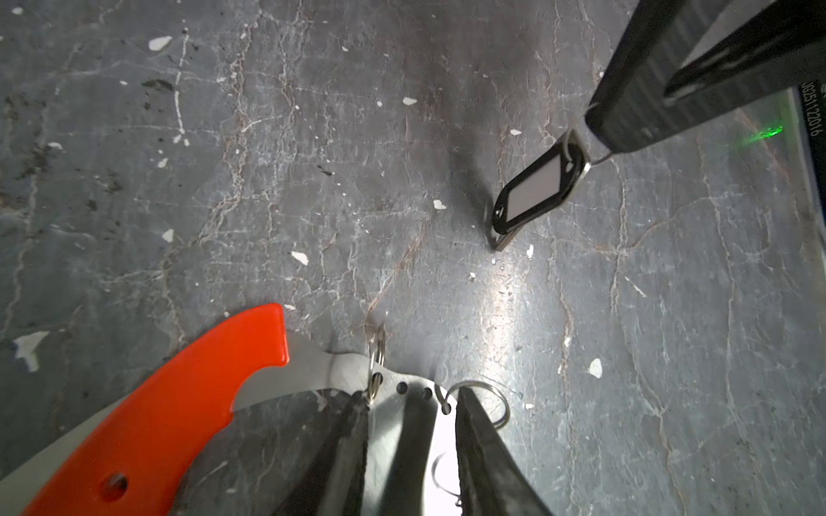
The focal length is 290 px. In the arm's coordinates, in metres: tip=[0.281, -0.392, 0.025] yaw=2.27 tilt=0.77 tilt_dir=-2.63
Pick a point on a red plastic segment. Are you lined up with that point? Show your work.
Red plastic segment: pixel (178, 401)
Where the gripper would land if lowered vertically: (403, 402)
Gap right in the image ≈ -0.071 m
Gap up in the image ≈ 0.005 m
Image right, in the arm's axes = (cos(yaw), sin(yaw)) = (cos(2.27), sin(2.27)) = (-0.644, 0.765)
Image up, in the arm's axes = (-sin(yaw), cos(yaw)) = (-0.765, -0.644)
Move = gap right × image right + gap up × image up = -0.071 × (-0.644, 0.765) + 0.005 × (-0.765, -0.644) = (0.042, -0.058) m
New position = tip + move = (0.281, -0.392) + (0.042, -0.058) = (0.323, -0.450) m
Length of the move = √(0.042² + (-0.058)²) = 0.072 m
Lined up (within 0.02 m)? 0.072 ≥ 0.02, so no
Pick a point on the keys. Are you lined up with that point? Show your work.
Keys: pixel (537, 191)
Where the gripper would land if lowered vertically: (403, 402)
Gap right in the image ≈ 0.044 m
Gap up in the image ≈ 0.069 m
Image right, in the arm's axes = (cos(yaw), sin(yaw)) = (cos(2.27), sin(2.27)) = (-0.644, 0.765)
Image up, in the arm's axes = (-sin(yaw), cos(yaw)) = (-0.765, -0.644)
Move = gap right × image right + gap up × image up = 0.044 × (-0.644, 0.765) + 0.069 × (-0.765, -0.644) = (-0.081, -0.011) m
New position = tip + move = (0.281, -0.392) + (-0.081, -0.011) = (0.200, -0.403) m
Length of the move = √((-0.081)² + (-0.011)²) = 0.082 m
Lined up (within 0.02 m)? 0.082 ≥ 0.02, so no
